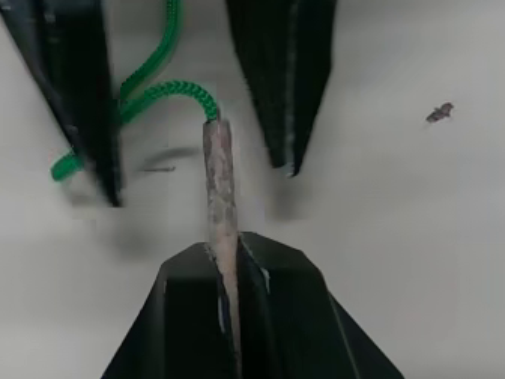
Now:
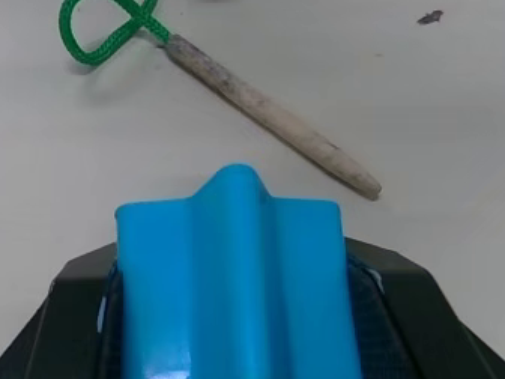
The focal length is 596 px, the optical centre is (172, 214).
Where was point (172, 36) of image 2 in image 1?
moved
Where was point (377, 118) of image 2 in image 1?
[394, 263]
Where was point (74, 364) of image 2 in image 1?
on the gripper
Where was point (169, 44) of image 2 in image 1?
moved
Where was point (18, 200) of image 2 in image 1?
out of view
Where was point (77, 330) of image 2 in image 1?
on the gripper
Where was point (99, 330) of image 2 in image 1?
on the gripper
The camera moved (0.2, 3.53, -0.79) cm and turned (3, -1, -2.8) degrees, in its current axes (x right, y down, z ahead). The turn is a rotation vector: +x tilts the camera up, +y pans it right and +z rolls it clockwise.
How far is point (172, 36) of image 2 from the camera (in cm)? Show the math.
Same point in image 1: it moved, so can't triangulate
Estimated depth ≈ 12.0 cm
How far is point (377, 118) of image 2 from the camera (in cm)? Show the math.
Same point in image 1: (394, 263)
Lens distortion: small
Corrected for the turn = (394, 263) rotated by (-3, 1, 2.8) degrees = (404, 306)
Parallax in y = 306 − 118 = 188 px
Pixels from centre = 306 − 214 = 92 px
Depth = (focal length × move down − pixels from centre × move ahead) / parallax = (596 × 3.53 − 92 × (-0.79)) / 188 = (2103.88 − (-72.68)) / 188 = 2176.56 / 188 = 11.6 cm
